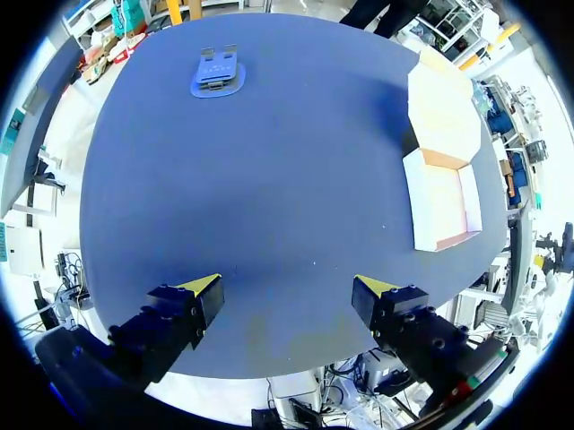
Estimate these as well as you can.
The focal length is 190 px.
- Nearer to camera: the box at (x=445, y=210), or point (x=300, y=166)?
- That would be point (x=300, y=166).
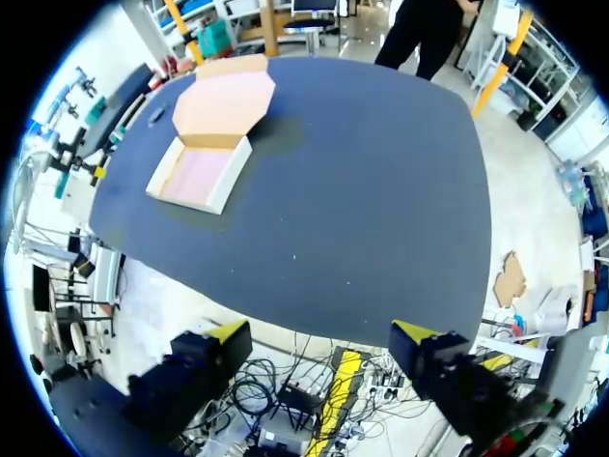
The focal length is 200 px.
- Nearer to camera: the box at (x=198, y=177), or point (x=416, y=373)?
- That would be point (x=416, y=373).
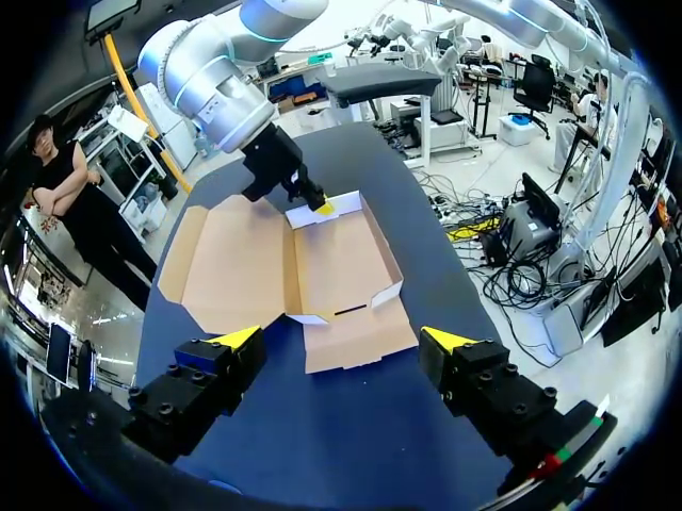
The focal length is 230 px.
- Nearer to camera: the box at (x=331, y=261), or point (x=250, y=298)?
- That would be point (x=250, y=298).
